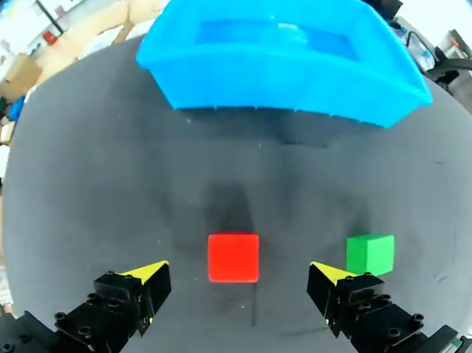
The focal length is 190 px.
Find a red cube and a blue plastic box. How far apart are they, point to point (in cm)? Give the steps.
Red cube: at (233, 258), depth ≈ 10.8 cm
Blue plastic box: at (276, 91), depth ≈ 12.7 cm
Gap across the image ≈ 11.9 cm
Depth gap = 12.7 − 10.8 = 1.9 cm
Total distance = √(gap across the image² + depth gap²) = √(11.9² + 1.9²) = 12.1 cm
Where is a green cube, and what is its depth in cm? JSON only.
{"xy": [369, 254], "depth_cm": 10.8}
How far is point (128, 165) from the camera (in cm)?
14.4
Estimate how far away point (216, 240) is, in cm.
10.9
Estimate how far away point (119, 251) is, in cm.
13.4
